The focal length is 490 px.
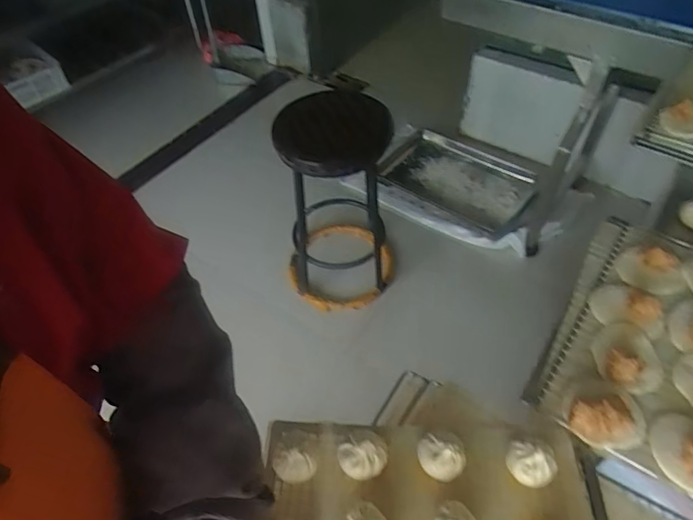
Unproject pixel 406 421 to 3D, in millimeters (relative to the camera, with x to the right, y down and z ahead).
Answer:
(76, 207, 625)

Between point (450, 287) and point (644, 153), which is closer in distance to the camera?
point (644, 153)

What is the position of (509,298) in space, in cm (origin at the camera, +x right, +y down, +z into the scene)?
(62.6, 14.7, 187.9)

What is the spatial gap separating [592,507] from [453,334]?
1490mm

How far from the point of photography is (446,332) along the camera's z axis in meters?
2.06

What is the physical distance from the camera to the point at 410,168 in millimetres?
2166

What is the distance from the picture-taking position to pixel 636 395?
25.01 inches

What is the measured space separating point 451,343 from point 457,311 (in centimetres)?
14.2

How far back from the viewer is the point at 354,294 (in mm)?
1686

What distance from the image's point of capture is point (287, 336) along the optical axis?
1801mm

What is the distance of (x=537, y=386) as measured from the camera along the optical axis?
65.2cm

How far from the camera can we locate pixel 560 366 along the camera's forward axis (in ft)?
2.19

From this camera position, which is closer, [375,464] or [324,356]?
[375,464]

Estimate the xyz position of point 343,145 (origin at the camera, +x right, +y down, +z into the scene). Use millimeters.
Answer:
(-9, -340, 1451)

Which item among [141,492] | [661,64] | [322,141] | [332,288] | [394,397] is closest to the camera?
[141,492]

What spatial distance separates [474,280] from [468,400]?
4.439 feet

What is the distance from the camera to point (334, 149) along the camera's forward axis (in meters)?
1.44

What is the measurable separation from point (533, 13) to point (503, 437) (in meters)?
1.34

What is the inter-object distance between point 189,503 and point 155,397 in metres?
0.08

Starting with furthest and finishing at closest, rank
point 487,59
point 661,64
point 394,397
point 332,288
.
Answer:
point 487,59 > point 332,288 > point 661,64 > point 394,397

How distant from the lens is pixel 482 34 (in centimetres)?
170.9

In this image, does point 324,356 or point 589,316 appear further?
point 324,356

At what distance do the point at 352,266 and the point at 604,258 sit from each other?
94.0cm
